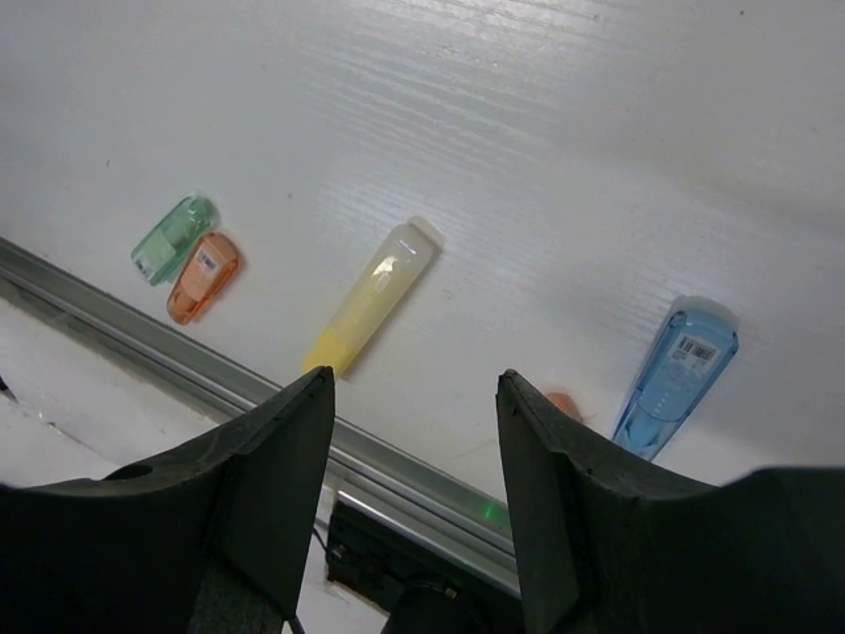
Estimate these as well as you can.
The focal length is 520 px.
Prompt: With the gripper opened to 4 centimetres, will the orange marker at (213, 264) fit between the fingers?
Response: Yes

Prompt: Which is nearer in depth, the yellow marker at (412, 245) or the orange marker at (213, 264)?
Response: yellow marker

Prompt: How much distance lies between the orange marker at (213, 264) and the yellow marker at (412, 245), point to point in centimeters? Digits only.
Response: 13.3

